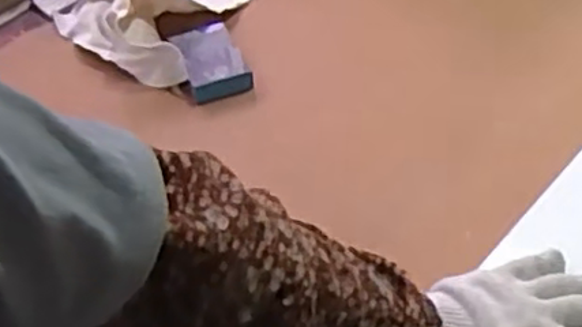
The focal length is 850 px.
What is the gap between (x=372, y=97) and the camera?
1.00m

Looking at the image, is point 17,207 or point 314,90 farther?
point 314,90

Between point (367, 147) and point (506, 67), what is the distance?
0.691 ft

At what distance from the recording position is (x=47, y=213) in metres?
0.35

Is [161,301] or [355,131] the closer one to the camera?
[161,301]

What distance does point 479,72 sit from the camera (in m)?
1.01

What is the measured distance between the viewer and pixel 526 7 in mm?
1075

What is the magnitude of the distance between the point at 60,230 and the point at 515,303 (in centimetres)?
34.9

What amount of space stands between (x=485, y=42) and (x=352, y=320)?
612mm

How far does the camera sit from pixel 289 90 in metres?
1.01

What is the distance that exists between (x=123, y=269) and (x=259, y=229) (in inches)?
3.81

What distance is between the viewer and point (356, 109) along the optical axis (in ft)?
3.21

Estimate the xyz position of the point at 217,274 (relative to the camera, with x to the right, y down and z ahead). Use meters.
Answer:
(-0.038, 0.058, 0.441)

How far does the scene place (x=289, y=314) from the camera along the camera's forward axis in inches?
19.23

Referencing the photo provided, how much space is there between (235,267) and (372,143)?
506 millimetres

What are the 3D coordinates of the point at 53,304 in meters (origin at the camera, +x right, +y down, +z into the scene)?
(-0.107, 0.064, 0.387)

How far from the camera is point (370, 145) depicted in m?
0.94

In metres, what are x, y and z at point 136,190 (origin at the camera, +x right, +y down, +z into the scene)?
(-0.072, 0.013, 0.401)

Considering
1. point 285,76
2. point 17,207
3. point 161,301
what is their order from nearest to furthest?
point 17,207 < point 161,301 < point 285,76

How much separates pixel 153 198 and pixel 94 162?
0.04 metres

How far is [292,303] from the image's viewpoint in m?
0.49

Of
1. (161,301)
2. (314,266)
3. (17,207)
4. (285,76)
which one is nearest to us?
(17,207)

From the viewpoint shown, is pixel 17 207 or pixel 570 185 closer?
pixel 17 207
